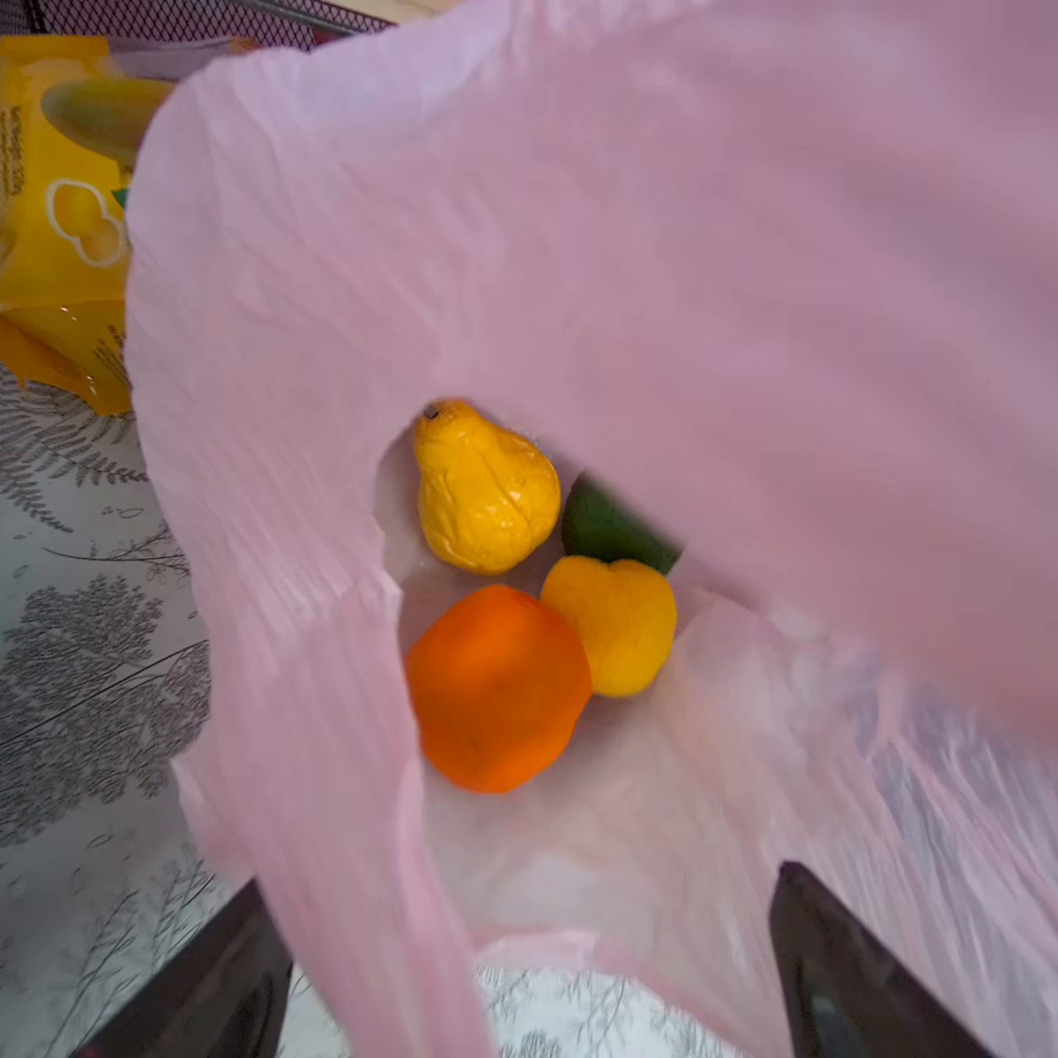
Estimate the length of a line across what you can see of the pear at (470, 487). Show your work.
True size ≈ 6.0 cm
Edge pixels: (418, 491), (560, 482)
Size in pixels = √((560 - 418)² + (491 - 482)²) = 142 px
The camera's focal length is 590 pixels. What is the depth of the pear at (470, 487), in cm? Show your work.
Depth = focal length · true size / size in pixels = 590 · 6.0 / 142 = 24.9 cm
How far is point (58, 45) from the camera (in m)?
0.245
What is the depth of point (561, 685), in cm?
22.5
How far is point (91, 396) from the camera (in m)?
0.261
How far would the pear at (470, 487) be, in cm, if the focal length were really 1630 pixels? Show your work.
Depth = focal length · true size / size in pixels = 1630 · 6.0 / 142 = 68.9 cm
